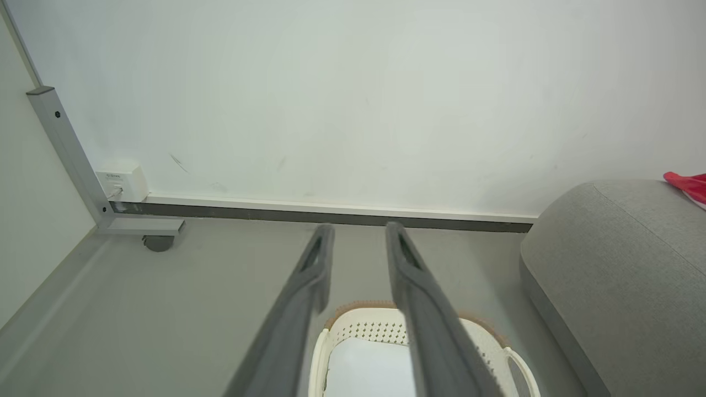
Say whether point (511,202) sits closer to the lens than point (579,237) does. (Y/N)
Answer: N
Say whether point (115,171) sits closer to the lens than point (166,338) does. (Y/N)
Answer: N
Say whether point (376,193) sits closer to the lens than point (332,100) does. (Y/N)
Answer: N
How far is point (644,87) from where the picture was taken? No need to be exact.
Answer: 64 centimetres
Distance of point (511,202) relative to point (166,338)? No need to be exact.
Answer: 95 centimetres
